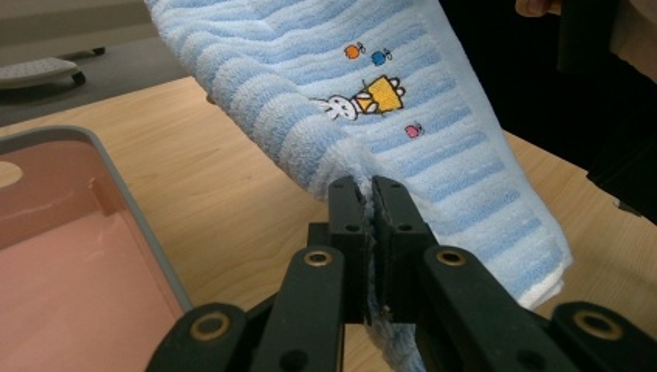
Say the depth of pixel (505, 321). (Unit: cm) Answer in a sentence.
The distance from the camera to pixel (505, 321) is 5.4cm.

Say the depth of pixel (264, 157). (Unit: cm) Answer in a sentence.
The distance from the camera to pixel (264, 157) is 37.8cm.

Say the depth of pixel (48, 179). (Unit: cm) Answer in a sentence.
The distance from the camera to pixel (48, 179) is 26.6cm.

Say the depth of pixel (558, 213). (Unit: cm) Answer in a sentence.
The distance from the camera to pixel (558, 213) is 34.0cm.

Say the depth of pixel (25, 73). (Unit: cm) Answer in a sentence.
The distance from the camera to pixel (25, 73) is 144.2cm.

